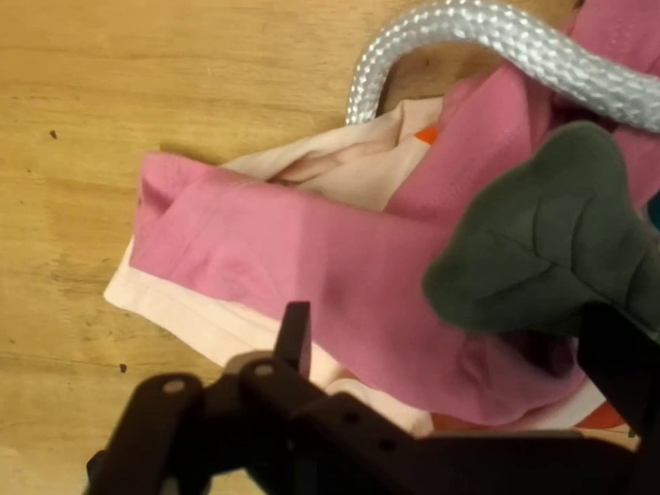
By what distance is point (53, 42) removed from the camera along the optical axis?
261 millimetres

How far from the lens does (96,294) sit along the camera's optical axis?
311mm

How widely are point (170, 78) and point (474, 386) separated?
20.2 centimetres

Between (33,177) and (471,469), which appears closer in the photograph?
(471,469)

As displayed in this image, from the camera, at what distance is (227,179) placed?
0.758 ft

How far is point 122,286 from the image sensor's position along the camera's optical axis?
0.292 m

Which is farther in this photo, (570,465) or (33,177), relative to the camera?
(33,177)

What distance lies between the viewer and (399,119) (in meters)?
0.233

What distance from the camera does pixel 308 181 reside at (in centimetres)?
24.5

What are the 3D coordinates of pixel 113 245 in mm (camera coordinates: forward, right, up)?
(296, -124, 1)

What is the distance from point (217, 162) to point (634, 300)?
20.0 centimetres

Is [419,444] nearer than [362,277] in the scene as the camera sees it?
Yes

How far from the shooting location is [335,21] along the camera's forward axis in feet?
0.750

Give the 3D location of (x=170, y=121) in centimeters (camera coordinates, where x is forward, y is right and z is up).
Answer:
(26.2, -8.2, 6.5)

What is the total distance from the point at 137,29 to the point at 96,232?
0.114 meters

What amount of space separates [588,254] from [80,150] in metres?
0.256

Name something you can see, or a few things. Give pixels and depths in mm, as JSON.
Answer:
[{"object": "printed cream cloth", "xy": [378, 179], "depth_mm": 236}]

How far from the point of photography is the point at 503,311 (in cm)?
15.0
